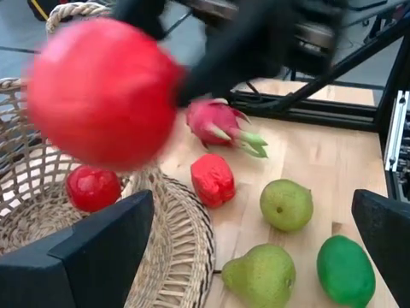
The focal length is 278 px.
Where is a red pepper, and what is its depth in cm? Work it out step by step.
Pixel: (213, 180)
Edges: (201, 156), (225, 203)
Size in the image = √((225 - 201)² + (203 - 156)²) = 53 px
Actual size ≈ 8.7 cm
Depth = focal length × actual size / size in the image = 278 × 8.7 / 53 = 45.6 cm
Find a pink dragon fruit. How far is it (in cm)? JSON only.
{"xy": [213, 121], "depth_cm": 53.3}
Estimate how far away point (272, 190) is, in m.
0.416
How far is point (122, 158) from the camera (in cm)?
13.9
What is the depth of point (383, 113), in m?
0.554
